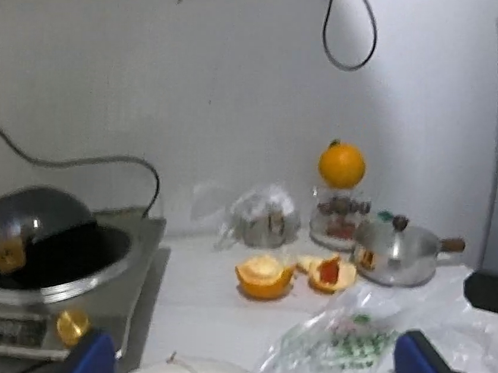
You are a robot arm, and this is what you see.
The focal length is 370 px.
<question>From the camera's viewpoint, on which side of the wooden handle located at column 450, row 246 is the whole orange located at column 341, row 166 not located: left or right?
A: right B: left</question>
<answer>A</answer>
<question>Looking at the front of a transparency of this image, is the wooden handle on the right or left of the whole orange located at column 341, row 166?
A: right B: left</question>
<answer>A</answer>
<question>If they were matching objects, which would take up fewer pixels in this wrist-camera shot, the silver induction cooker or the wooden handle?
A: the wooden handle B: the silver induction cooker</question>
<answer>A</answer>
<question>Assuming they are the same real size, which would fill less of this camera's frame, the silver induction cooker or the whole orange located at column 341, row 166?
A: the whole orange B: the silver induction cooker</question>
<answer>A</answer>
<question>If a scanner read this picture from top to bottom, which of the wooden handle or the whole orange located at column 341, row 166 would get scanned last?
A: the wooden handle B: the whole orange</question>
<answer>A</answer>
